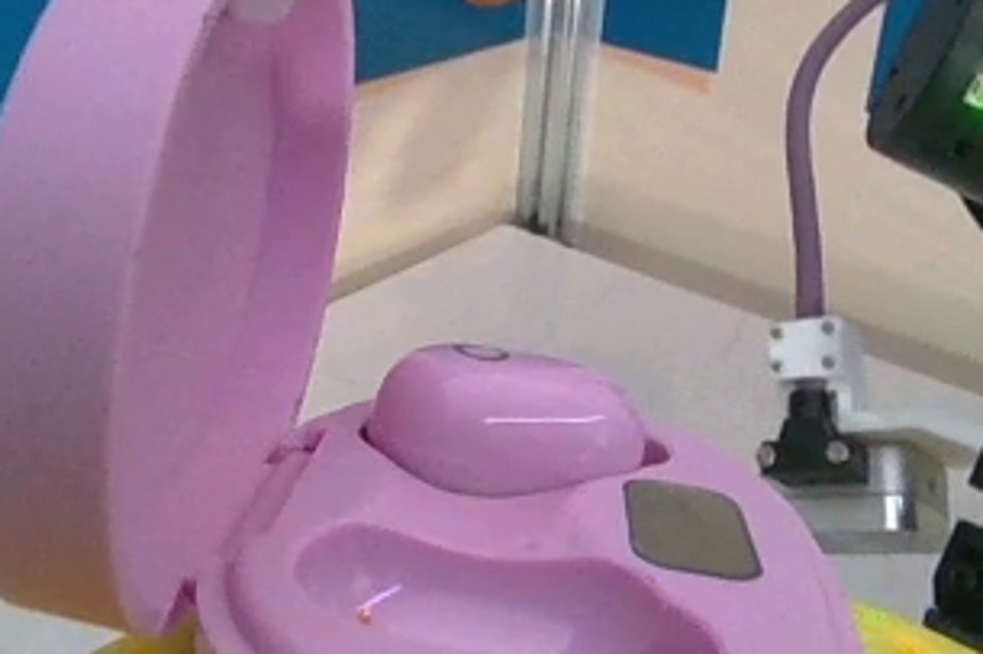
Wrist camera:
<question>Which way along the image's horizontal axis does the lid need to go to meet the earbud? Reply with left or right.</question>
<answer>Right</answer>
<question>To be at the lid, must the earbud go farther from the camera or closer to it?</question>
<answer>Closer</answer>
<question>Picture-wise, does getting the lid to the earbud require moving it down or up?</question>
<answer>Down</answer>
<question>Would the earbud be narrow enough for fingers opened to 2.2 cm? (yes/no)</question>
<answer>Yes</answer>
